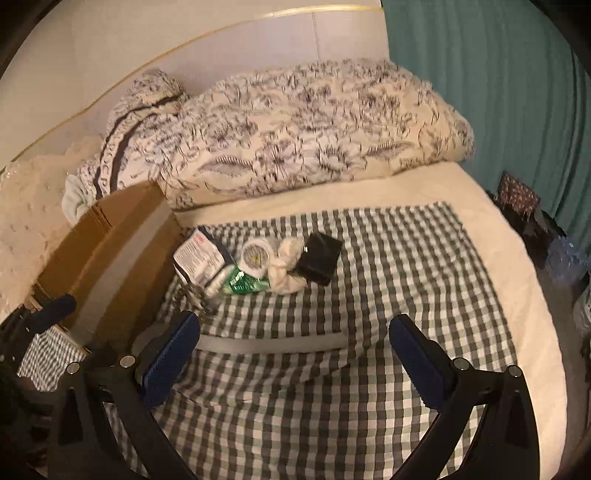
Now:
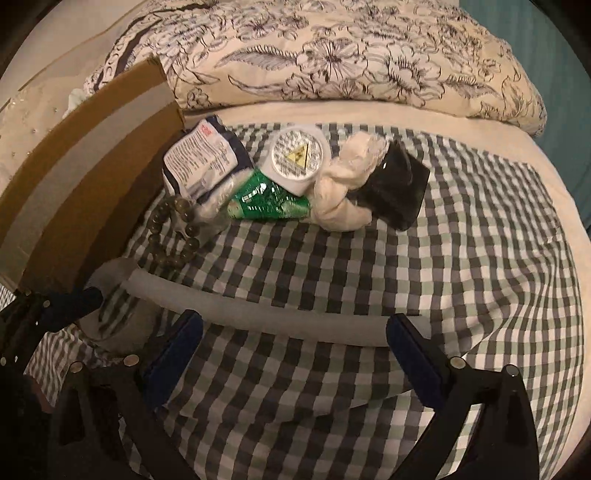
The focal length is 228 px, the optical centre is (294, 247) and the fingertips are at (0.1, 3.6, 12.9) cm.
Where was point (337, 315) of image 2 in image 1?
[290, 338]
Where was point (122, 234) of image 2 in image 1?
[153, 309]
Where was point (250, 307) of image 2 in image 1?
[244, 342]
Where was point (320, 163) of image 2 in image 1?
[267, 260]
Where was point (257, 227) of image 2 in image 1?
[242, 297]
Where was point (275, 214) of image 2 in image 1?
[250, 290]
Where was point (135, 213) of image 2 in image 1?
[160, 294]
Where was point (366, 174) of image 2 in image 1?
[294, 261]
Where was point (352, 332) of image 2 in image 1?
[298, 345]
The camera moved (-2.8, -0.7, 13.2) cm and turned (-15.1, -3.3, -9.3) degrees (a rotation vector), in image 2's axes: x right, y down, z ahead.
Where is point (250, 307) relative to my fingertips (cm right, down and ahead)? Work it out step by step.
Same point in image 1: (244, 342)
Lens distortion: too large to triangulate
Depth ≈ 14.5 cm
Right of the camera = (x - centre x) * depth / focal length = (250 - 294) * 14.5 / 228 = -2.8 cm
Down from the camera = (y - centre y) * depth / focal length = (307 - 247) * 14.5 / 228 = 3.8 cm
Offset = (right, down, depth) - fingertips = (-2.8, 3.8, 14.5) - (0.1, 3.6, 12.9) = (-2.9, 0.2, 1.6) cm
Between the fingers? maybe
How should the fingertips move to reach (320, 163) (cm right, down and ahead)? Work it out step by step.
Same point in image 1: (267, 260)
Lens distortion: small
Without the rotation = (267, 260) rotated by (15.1, 3.3, 9.3) degrees = (283, 196)
Disparity in x = 283 - 320 = -37 px
Pixels from centre = 283 - 294 = -11 px
Depth = (focal length * move right - pixels from centre * move ahead) / disparity = (228 * (-2.8) - (-11) * 13.2) / (-37) = (-638.4 - (-145.2)) / (-37) = -493.2 / (-37) = 13.3 cm
Right of the camera ≈ 1.6 cm
Down from the camera ≈ -5.2 cm
Offset = (right, down, depth) - fingertips = (1.6, -5.2, 13.3) - (0.1, 3.6, 12.9) = (1.5, -8.8, 0.4) cm
Between the fingers? no
